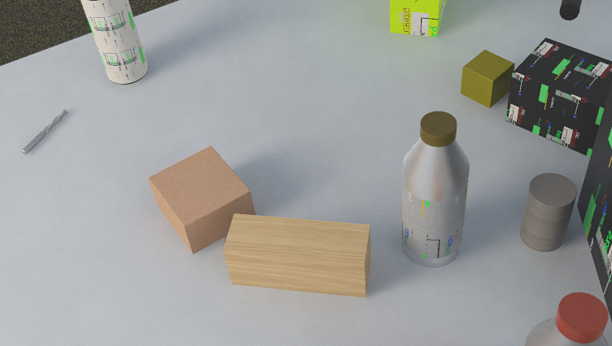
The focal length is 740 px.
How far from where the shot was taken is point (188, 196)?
74.6 cm

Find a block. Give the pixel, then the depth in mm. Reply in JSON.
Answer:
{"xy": [299, 255], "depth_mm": 673}

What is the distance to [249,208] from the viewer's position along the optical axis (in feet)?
2.49

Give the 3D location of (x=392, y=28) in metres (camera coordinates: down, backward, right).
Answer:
(-0.188, -0.969, 0.112)

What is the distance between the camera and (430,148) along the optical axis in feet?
2.05

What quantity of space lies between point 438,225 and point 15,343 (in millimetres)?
410

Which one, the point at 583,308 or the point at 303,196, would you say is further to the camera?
the point at 303,196

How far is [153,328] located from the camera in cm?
69.7

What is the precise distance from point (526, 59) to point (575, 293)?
15.14 inches

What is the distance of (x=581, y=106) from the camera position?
2.502ft

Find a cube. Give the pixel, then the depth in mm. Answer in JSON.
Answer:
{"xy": [487, 78], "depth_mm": 837}

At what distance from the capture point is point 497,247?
728 millimetres

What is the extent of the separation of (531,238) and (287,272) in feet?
0.77

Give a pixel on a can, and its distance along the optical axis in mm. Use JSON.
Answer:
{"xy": [114, 31], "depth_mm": 886}

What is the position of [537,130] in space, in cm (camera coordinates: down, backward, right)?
(-4.6, -82.3, 25.4)

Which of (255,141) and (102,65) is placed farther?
(102,65)

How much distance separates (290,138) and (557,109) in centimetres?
29.2

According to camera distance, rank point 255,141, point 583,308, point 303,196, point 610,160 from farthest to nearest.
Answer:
point 255,141 > point 303,196 > point 610,160 > point 583,308

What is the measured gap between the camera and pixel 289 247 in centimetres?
68.0

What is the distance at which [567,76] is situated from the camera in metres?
0.78
